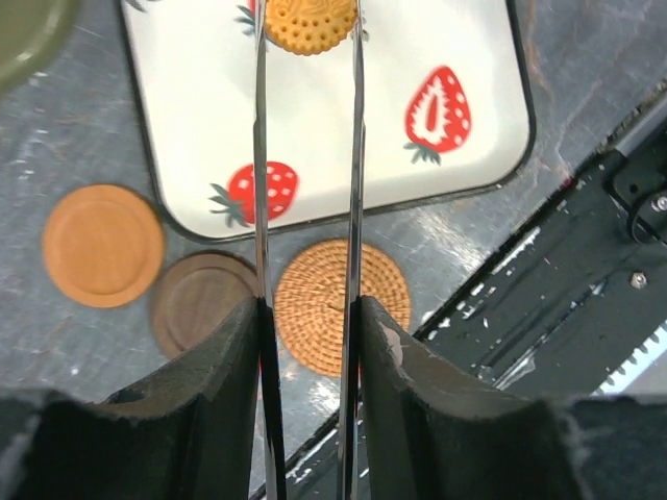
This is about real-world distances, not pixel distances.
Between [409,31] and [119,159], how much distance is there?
0.744ft

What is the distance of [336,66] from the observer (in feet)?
1.044

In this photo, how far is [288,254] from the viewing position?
1.066 ft

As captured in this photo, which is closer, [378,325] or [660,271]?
[378,325]

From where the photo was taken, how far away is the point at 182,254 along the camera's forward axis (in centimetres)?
32.4

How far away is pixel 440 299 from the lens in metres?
0.328

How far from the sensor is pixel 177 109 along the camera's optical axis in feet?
1.041

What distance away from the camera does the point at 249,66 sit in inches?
12.52

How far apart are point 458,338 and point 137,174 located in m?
0.261

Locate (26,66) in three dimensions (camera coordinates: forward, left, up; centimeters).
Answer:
(30.9, 21.9, 13.1)

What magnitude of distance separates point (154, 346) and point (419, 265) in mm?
203

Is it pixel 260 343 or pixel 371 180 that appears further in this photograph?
pixel 371 180

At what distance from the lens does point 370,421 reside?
0.113m

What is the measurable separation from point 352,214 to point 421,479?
25.8 centimetres

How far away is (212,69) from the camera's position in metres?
0.317

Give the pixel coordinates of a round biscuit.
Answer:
[310, 23]

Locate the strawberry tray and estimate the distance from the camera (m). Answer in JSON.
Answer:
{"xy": [191, 125], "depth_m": 0.318}

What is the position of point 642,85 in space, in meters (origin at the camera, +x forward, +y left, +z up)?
(0.324, -0.217, 0.116)
